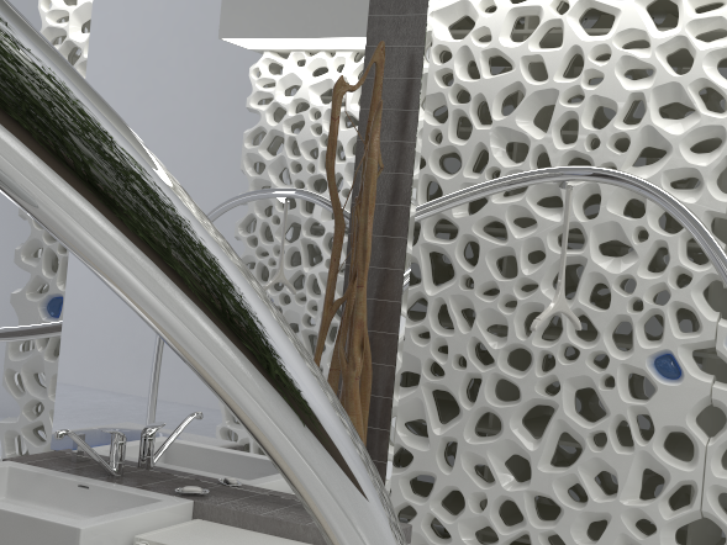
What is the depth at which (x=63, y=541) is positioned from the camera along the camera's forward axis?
253cm

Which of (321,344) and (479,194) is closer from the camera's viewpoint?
(321,344)

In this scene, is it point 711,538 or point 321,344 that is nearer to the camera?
point 321,344

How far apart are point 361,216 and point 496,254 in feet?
7.72

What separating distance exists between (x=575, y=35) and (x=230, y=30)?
2306 mm

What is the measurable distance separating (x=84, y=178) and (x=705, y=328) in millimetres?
4332

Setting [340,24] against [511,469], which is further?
[511,469]

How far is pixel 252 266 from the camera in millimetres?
2929

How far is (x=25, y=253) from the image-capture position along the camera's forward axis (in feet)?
21.4

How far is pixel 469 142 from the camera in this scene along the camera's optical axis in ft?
16.7

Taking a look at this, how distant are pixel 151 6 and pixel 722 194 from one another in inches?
101

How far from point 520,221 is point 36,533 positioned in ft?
10.8

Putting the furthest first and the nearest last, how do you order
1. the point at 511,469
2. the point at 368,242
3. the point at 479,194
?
the point at 511,469
the point at 479,194
the point at 368,242

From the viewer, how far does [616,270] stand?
15.5 feet

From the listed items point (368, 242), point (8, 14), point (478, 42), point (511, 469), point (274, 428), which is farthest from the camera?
point (511, 469)

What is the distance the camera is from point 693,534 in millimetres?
4805

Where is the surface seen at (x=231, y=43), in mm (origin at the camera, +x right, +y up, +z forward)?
(-354, 619, 2988)

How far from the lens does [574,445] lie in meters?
5.01

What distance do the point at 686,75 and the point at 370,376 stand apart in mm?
2548

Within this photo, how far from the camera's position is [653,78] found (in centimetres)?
468

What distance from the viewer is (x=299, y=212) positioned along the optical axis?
2.86 metres

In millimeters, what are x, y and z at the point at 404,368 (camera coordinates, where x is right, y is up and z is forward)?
(198, -459, 5273)

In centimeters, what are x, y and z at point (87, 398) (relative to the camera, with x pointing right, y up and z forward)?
(-78, -36, 320)
